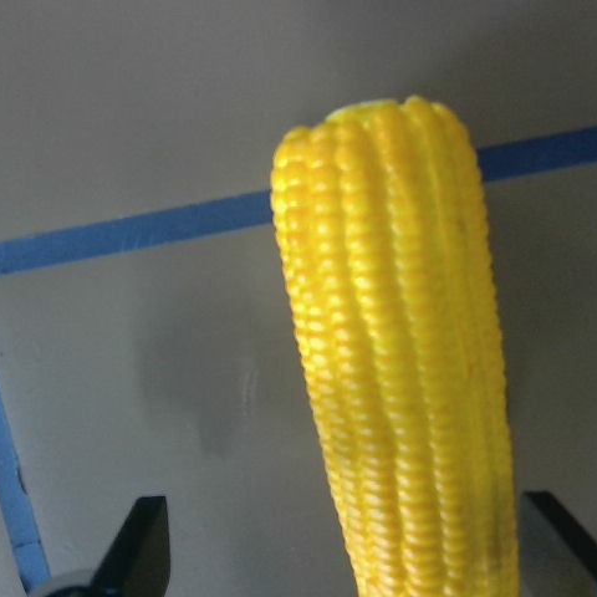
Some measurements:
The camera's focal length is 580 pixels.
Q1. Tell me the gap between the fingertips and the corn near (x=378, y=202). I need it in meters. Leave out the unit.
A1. 0.088

